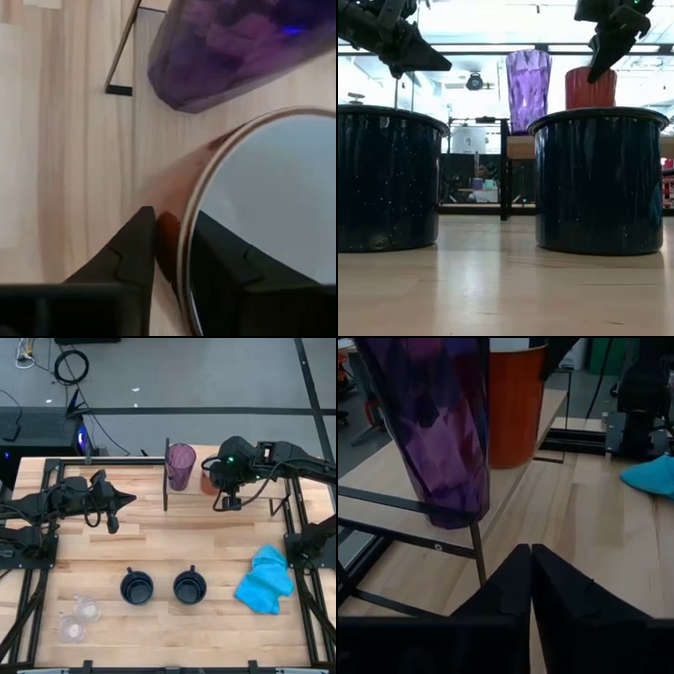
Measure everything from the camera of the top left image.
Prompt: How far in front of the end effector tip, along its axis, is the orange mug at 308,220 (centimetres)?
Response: Approximately 1.7 cm.

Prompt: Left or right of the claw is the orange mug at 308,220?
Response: The orange mug at 308,220? right.

